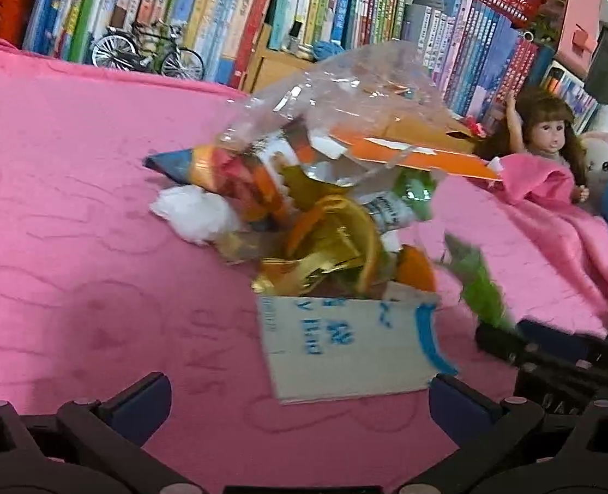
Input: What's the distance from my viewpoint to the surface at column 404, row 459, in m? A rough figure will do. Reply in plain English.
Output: The surface at column 404, row 459 is at a depth of 0.17 metres.
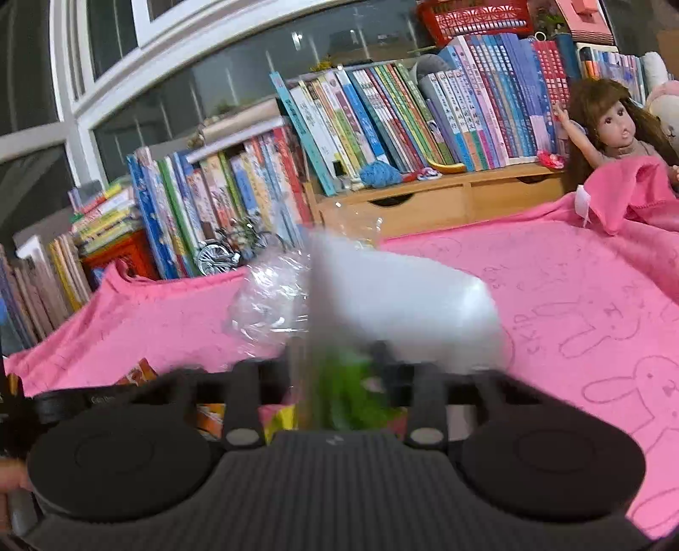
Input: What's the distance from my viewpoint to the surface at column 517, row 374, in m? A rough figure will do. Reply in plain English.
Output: The surface at column 517, row 374 is at a depth of 0.20 metres.
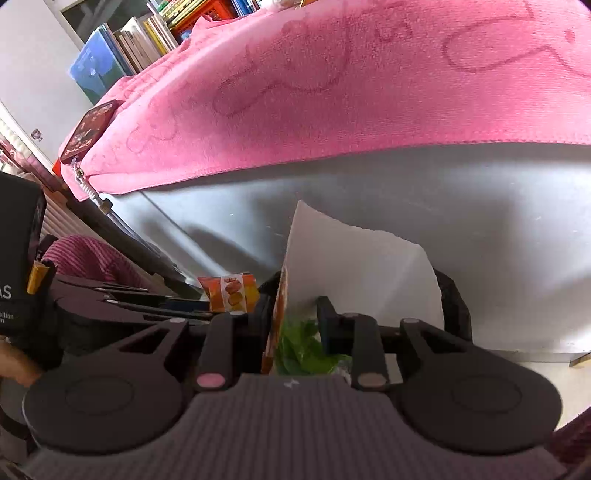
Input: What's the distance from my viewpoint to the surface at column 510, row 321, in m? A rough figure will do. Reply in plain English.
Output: The surface at column 510, row 321 is at a depth of 0.31 metres.
